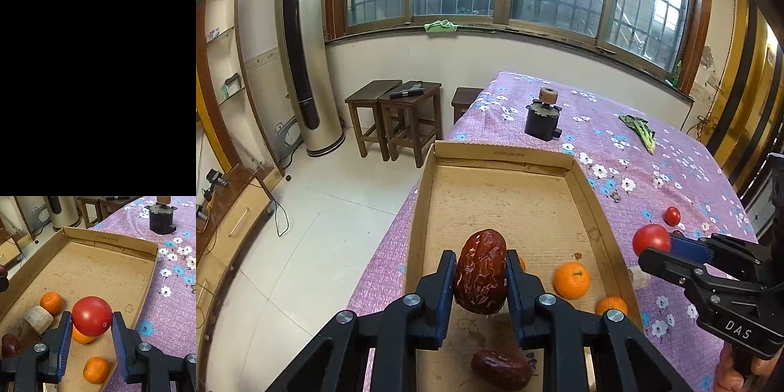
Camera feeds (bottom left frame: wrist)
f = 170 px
(1) Quick one: is the red tomato seen at (92, 315) under 0.48 in wide?
Solution: Nope
(2) In this picture, how far from the camera is the red tomato seen at (92, 315)? No need to be exact.
Solution: The camera is 4 in from the red tomato seen at (92, 315).
